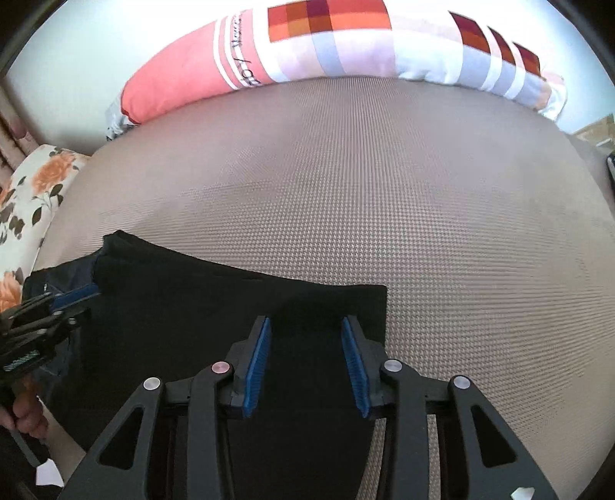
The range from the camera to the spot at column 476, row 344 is 125 mm.
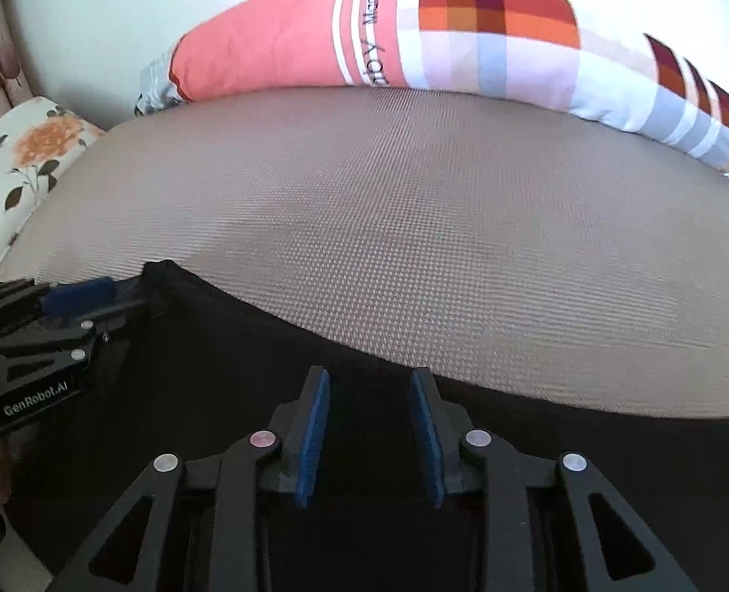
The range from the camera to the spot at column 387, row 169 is 244 mm.
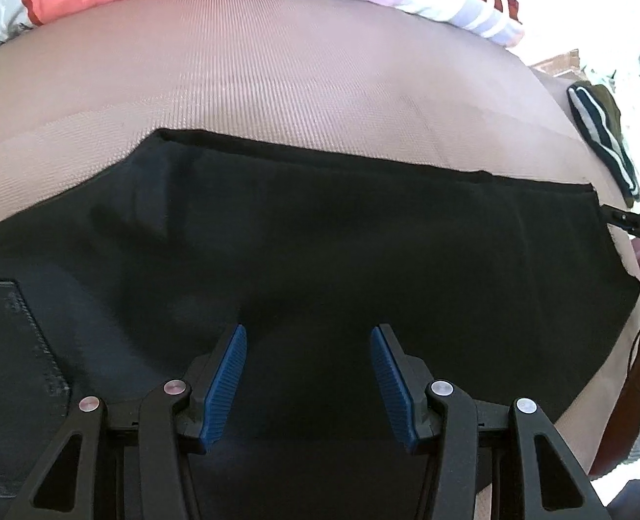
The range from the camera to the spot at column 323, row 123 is 204 mm.
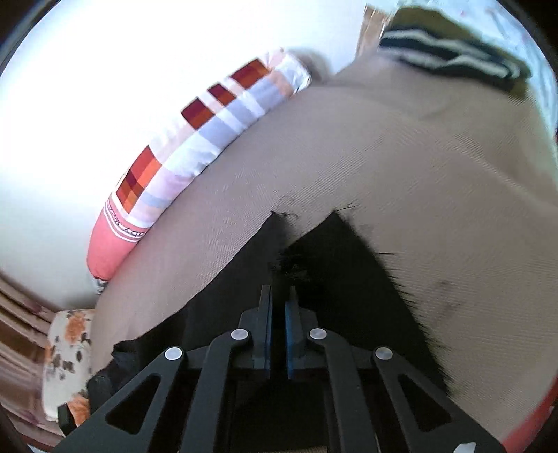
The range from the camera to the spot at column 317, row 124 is 292 mm.
